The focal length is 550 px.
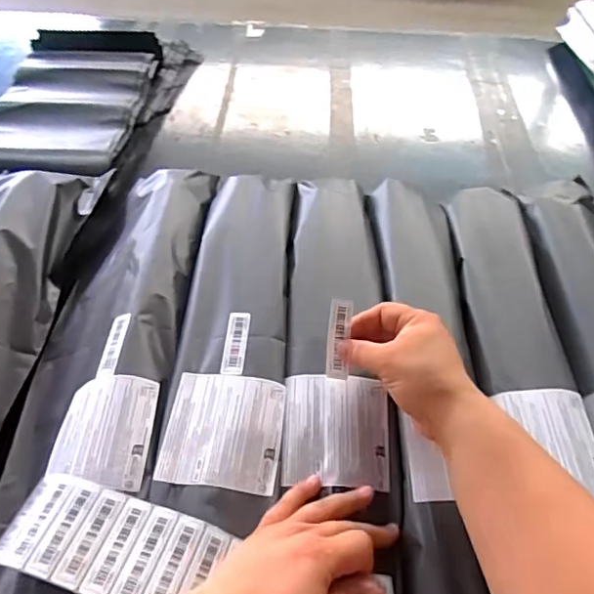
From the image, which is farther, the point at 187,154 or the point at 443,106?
the point at 443,106

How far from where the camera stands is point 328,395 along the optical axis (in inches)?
19.55

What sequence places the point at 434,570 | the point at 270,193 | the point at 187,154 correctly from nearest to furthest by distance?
the point at 434,570 < the point at 270,193 < the point at 187,154

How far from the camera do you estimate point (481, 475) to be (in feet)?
1.188

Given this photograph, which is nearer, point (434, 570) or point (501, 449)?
point (501, 449)

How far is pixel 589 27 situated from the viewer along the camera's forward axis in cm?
105.1

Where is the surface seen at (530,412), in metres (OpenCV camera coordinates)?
(0.207, 0.103, 0.485)

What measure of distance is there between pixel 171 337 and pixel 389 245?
26.4cm

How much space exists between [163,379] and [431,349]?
25.0cm

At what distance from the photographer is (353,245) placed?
62.5 centimetres

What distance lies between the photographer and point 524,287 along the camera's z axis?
57.5cm

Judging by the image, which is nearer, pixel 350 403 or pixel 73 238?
pixel 350 403

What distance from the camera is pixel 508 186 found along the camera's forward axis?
0.820 metres

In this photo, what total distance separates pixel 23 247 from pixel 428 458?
48.9 cm

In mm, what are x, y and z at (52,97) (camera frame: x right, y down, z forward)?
(-394, -322, 897)

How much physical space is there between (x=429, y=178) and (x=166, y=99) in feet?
1.567

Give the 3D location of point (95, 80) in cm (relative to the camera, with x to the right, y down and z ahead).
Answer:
(-33.6, -36.0, 92.4)

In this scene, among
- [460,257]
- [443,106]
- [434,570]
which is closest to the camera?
[434,570]

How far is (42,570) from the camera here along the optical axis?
15.56 inches

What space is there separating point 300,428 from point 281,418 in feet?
0.060

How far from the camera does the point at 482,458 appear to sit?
0.365 metres

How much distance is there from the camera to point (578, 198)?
0.680 meters

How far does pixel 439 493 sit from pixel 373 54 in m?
0.939
